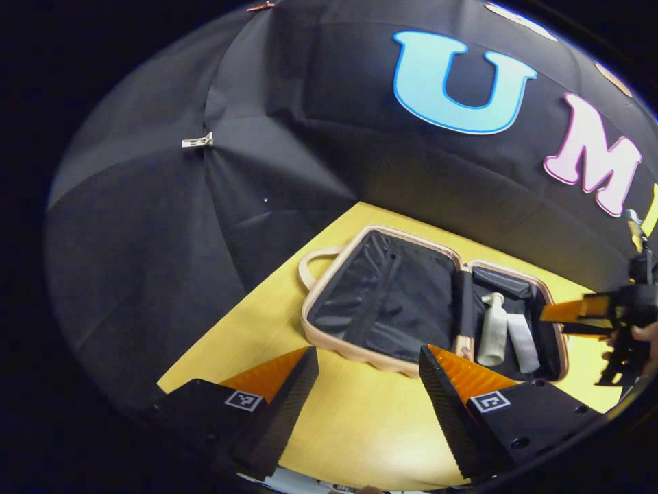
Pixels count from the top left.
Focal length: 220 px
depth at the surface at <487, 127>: 31.0 cm
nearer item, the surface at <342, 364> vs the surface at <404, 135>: the surface at <342, 364>
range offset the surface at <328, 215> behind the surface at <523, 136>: 46.7 cm
